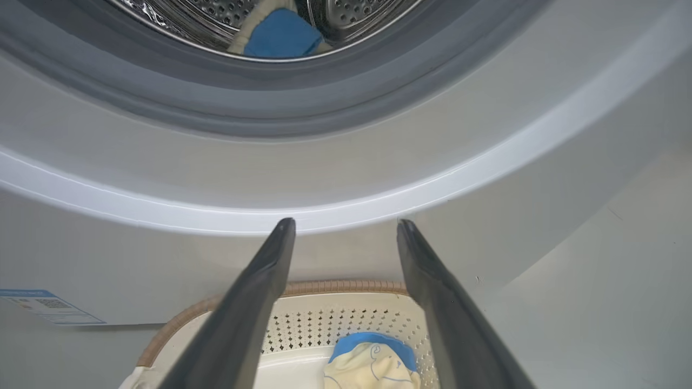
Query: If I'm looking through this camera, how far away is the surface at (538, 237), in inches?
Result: 10.2
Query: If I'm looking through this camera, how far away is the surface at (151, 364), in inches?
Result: 8.3
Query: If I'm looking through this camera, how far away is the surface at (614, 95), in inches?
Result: 5.9
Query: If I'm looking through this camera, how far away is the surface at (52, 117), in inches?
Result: 5.2
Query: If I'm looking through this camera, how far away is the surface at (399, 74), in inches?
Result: 5.7
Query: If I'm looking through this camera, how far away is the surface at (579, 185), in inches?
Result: 8.0
